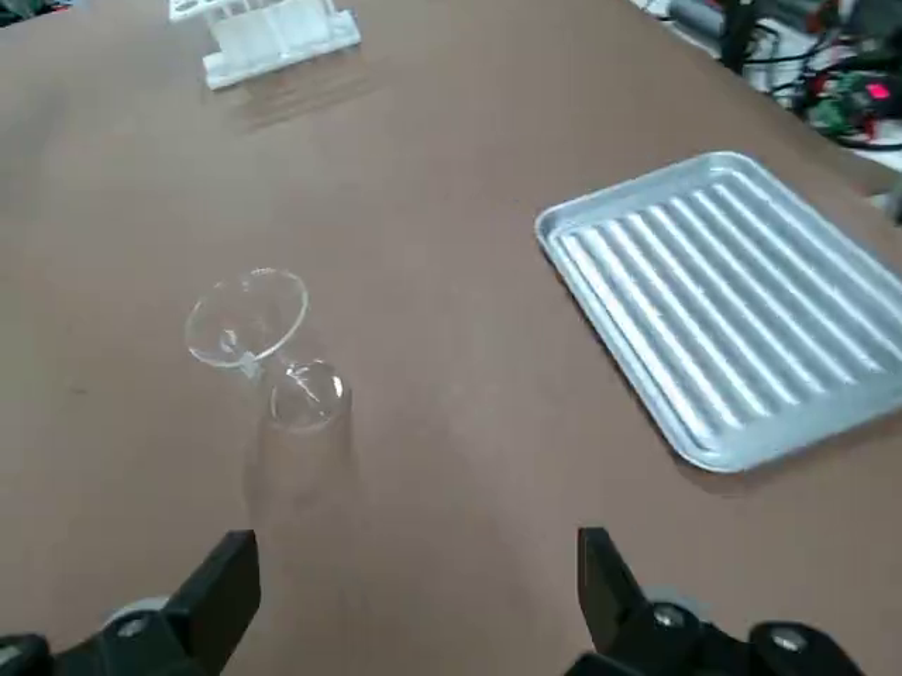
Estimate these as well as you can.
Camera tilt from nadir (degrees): 38
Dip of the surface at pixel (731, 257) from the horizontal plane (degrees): 0
